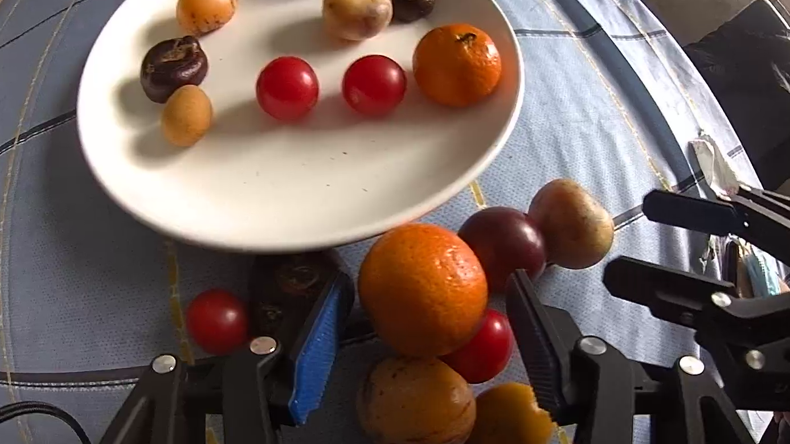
Could you tell me whether the orange seen at (457, 59) would fit into a gap 7.4 centimeters wide? (yes/no) Yes
